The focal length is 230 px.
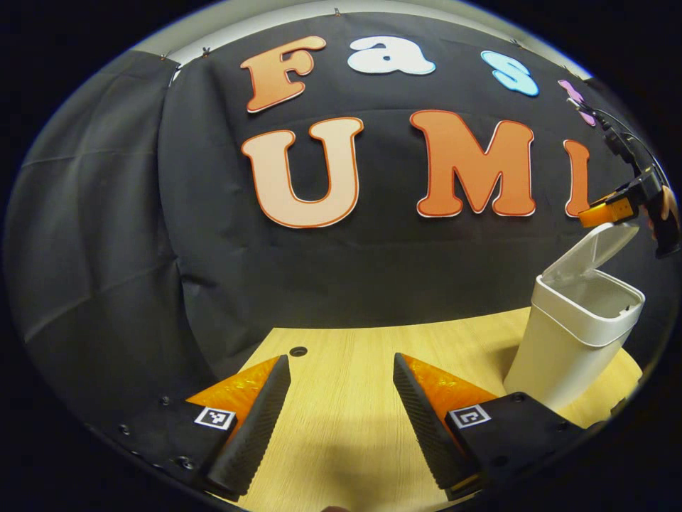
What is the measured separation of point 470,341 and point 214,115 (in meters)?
1.066

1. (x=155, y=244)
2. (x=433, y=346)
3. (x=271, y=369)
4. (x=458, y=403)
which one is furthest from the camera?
(x=433, y=346)

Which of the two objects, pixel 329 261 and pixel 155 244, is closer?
pixel 155 244

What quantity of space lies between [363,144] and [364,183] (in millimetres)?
114

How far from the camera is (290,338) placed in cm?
70.8

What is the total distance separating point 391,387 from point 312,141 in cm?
72.8

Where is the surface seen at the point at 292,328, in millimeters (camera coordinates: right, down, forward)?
(-170, 286, 747)

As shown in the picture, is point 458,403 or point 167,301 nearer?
point 458,403

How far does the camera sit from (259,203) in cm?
57.5

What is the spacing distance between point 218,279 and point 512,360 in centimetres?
87.2

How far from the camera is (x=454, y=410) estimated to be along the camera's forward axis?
6.1cm

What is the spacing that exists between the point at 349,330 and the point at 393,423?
0.399m

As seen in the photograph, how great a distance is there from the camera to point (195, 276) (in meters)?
0.521

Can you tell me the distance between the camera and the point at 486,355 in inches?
19.16

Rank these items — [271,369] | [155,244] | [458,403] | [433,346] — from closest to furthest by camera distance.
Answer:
[458,403], [271,369], [155,244], [433,346]

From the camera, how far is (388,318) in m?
0.684

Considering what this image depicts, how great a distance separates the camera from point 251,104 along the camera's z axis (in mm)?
459

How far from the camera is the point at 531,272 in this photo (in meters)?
0.544

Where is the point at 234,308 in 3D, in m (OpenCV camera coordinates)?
(-0.333, 0.185, 0.641)

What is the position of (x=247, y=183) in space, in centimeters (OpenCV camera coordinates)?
(-25.7, -22.8, 56.4)

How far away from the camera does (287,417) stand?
0.369m

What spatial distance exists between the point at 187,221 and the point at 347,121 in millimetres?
480

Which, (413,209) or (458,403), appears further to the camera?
(413,209)
